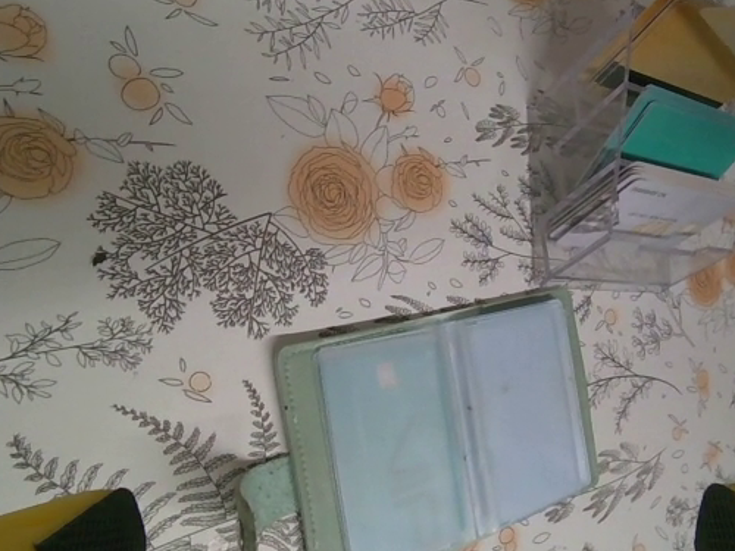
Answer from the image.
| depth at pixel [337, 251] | 24 centimeters |
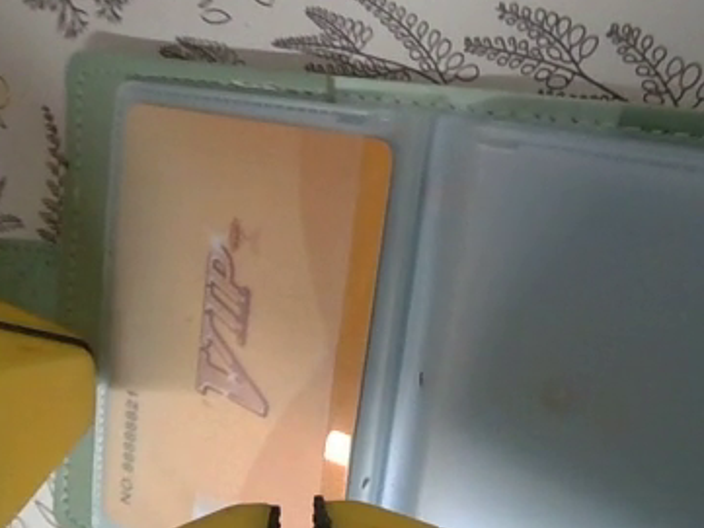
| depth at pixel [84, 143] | 15 centimeters |
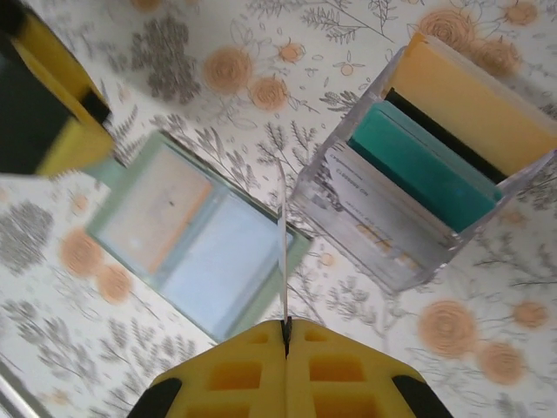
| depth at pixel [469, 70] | 17 centimeters |
